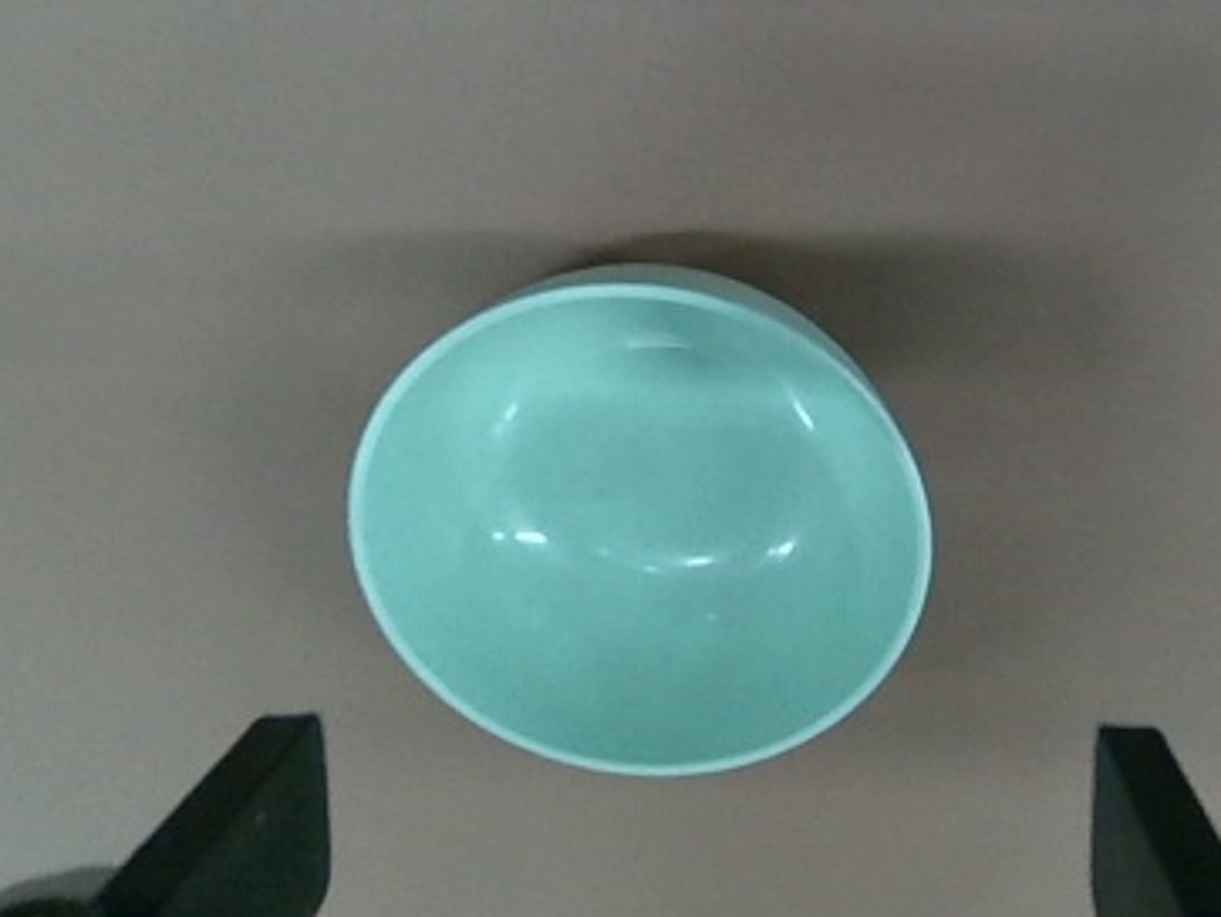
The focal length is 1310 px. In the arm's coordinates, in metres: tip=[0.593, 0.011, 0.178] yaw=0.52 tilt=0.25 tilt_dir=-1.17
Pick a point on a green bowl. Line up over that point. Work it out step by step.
Green bowl: pixel (639, 507)
Going straight down, the gripper lands at: (778, 259)
Gap right in the picture ≈ -0.038 m
Gap up in the picture ≈ -0.070 m
Picture right, in the arm's axes = (cos(yaw), sin(yaw)) = (cos(0.52), sin(0.52)) = (0.868, 0.497)
Picture up, in the arm's axes = (-sin(yaw), cos(yaw)) = (-0.497, 0.868)
Move = gap right * picture right + gap up * picture up = -0.038 * (0.868, 0.497) + (-0.070) * (-0.497, 0.868) = (0.002, -0.080) m
New position = tip + move = (0.593, 0.011) + (0.002, -0.080) = (0.595, -0.069) m
Distance to move = sqrt(0.002^2 + (-0.080)^2) = 0.080 m
Lined up to begin with (within 0.02 m)? 0.080 >= 0.02, so no
